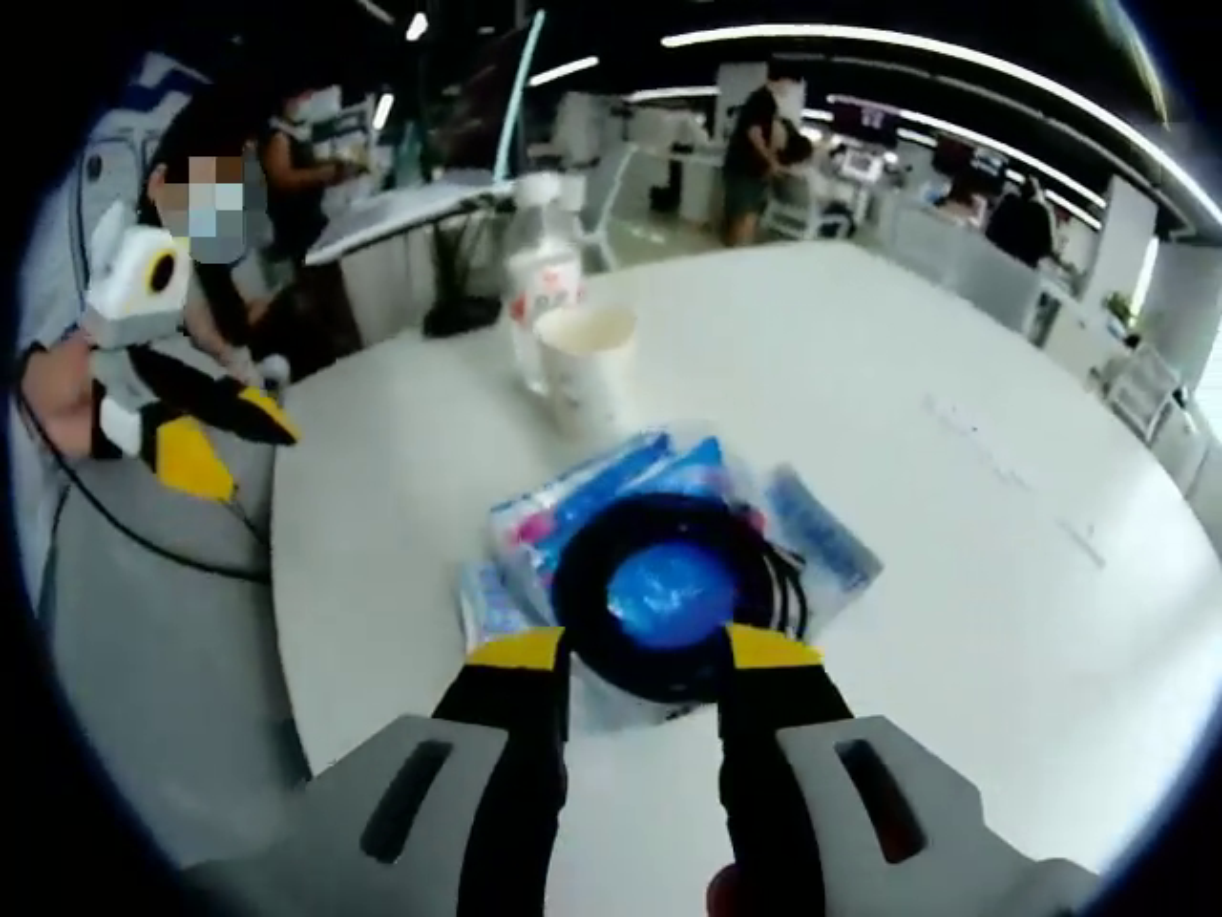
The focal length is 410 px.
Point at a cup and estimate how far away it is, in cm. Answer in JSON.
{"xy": [587, 383], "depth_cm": 25.6}
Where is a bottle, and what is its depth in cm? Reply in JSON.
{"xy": [541, 247], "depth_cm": 25.7}
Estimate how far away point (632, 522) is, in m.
0.202
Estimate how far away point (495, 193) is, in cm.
38.8
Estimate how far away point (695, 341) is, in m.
0.407
